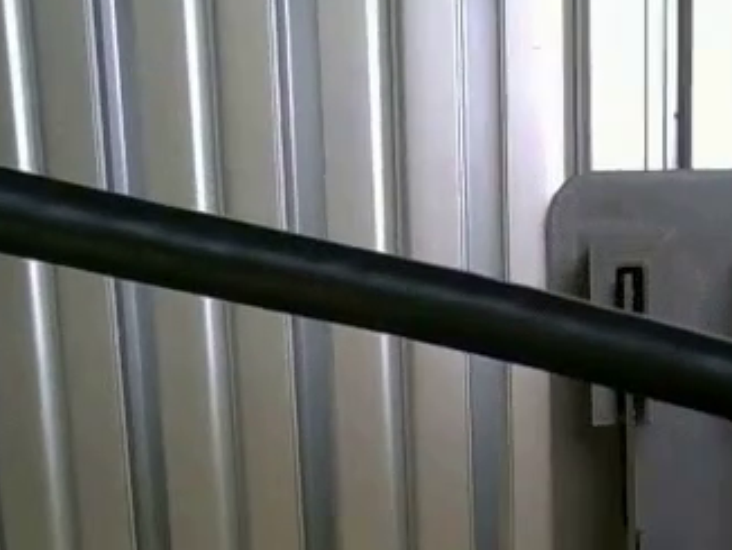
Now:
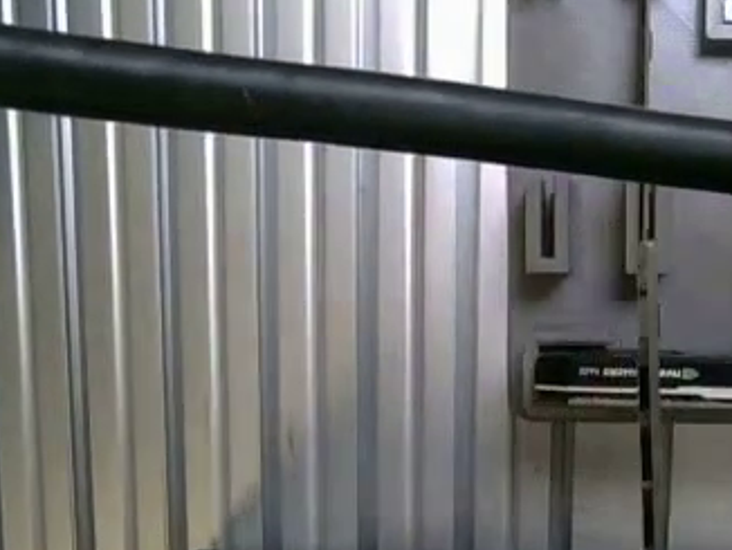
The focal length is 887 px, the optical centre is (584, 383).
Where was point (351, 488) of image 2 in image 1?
out of view
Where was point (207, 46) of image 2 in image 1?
[52, 502]
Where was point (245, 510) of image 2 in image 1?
out of view
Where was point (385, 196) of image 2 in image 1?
out of view
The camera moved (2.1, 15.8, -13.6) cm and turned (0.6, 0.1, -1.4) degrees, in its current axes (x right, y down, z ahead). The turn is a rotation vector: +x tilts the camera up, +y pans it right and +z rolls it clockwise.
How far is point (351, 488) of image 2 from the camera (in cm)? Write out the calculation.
Same point in image 1: out of view, so can't triangulate
Estimated depth ≈ 36.4 cm
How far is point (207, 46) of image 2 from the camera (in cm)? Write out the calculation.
Same point in image 1: (52, 502)
Lens distortion: small
Corrected for the turn = (52, 502) rotated by (-0.6, -0.1, 1.4) degrees = (46, 499)
Parallax in y = 499 − 46 = 453 px
Pixels from centre = 499 − 383 = 116 px
Depth = (focal length × move down − pixels from centre × move ahead) ÷ parallax = (887 × 15.8 − 116 × (-13.6)) ÷ 453 = (14014.6 − (-1577.6)) ÷ 453 = 15592.2 ÷ 453 = 34.4 cm
